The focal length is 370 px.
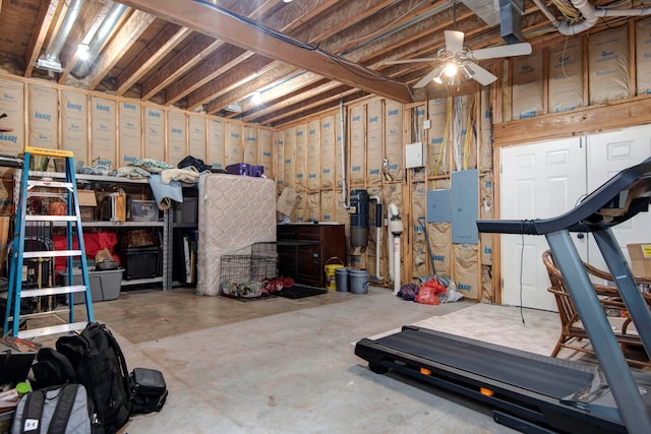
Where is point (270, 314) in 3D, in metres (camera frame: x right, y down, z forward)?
(-0.65, 1.15, 4.39)

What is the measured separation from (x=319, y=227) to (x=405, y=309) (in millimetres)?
2105

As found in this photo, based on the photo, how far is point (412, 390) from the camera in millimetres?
2436

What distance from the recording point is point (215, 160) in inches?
295

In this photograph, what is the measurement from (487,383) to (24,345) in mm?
2880

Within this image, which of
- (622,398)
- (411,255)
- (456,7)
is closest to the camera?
(622,398)

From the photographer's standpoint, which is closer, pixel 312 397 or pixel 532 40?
pixel 312 397

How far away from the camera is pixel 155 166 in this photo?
19.6 feet

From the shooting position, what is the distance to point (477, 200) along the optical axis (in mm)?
5133

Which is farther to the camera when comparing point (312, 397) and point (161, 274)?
point (161, 274)

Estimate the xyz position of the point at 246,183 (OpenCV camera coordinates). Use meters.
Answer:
(-1.29, -0.55, 6.07)

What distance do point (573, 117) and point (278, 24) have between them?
3.57 m

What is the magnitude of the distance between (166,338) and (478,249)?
402 centimetres

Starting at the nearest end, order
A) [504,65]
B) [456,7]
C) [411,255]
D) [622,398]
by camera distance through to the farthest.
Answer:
[622,398]
[456,7]
[504,65]
[411,255]

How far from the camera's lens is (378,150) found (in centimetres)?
643

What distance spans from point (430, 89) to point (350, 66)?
1.50 meters

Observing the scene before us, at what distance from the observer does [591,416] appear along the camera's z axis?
5.64ft

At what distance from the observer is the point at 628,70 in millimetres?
4039

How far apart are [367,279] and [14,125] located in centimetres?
570

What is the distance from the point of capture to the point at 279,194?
27.0 ft

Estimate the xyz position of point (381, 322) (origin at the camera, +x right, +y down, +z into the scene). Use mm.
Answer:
(608, 1140, 4012)

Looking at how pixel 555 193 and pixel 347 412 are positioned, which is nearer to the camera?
pixel 347 412

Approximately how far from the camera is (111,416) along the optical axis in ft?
6.35
